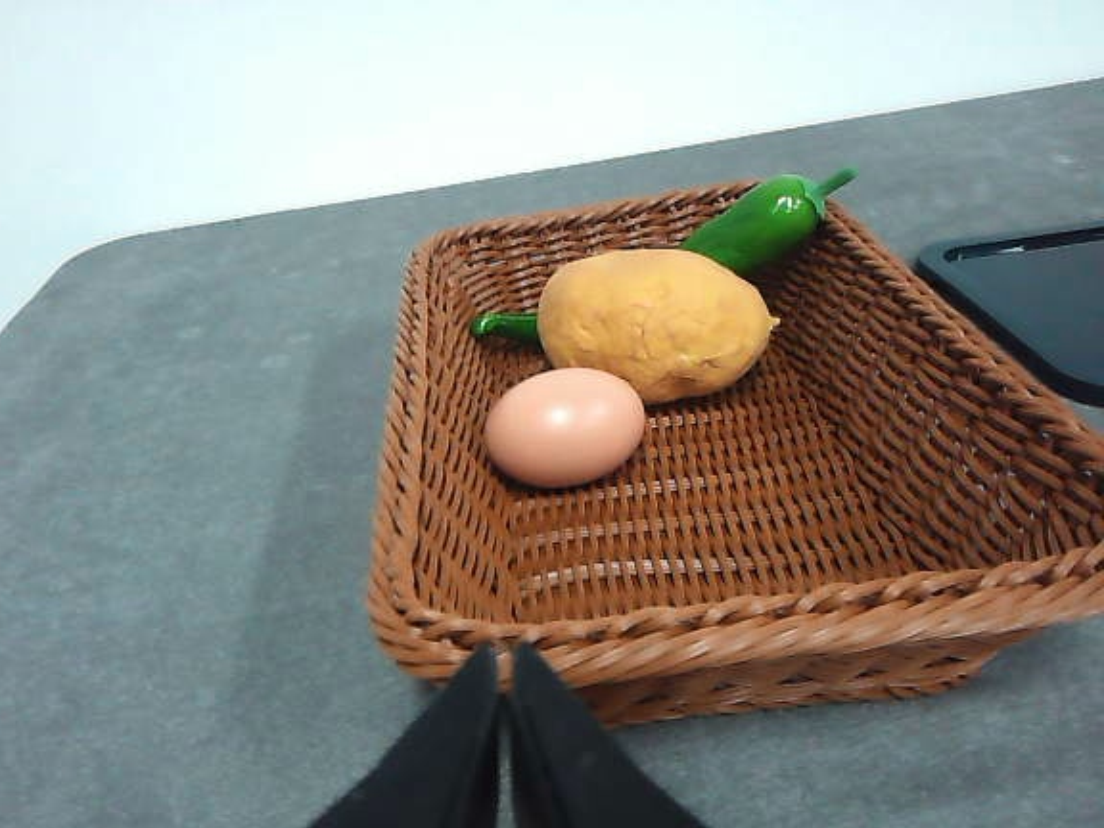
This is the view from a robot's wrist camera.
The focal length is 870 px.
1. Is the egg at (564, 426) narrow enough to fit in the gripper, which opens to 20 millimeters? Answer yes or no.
No.
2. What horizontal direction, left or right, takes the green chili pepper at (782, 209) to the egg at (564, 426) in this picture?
Left.
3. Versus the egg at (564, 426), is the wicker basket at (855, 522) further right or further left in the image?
Right.
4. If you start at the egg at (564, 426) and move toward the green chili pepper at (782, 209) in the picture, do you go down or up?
Up.
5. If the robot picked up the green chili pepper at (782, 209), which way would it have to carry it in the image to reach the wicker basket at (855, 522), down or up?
Down.
